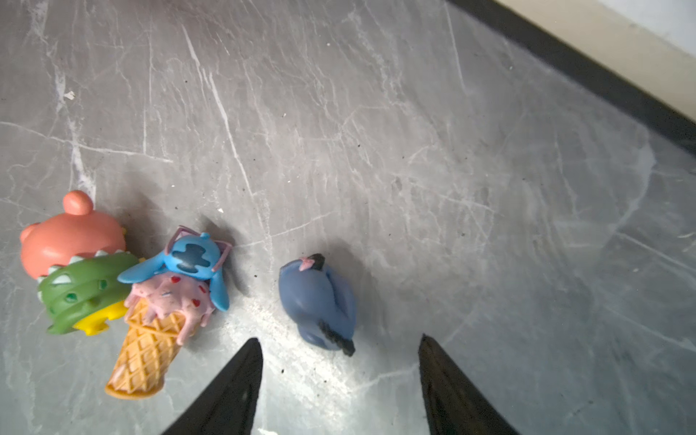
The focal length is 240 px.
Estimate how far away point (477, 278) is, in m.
0.140
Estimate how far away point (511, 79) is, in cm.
14.9
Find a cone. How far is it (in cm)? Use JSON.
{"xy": [177, 290], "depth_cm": 12.1}
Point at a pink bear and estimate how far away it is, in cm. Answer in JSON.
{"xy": [71, 241], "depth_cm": 12.1}
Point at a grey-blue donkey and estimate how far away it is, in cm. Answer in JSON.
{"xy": [320, 301], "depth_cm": 11.4}
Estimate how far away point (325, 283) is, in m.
0.120
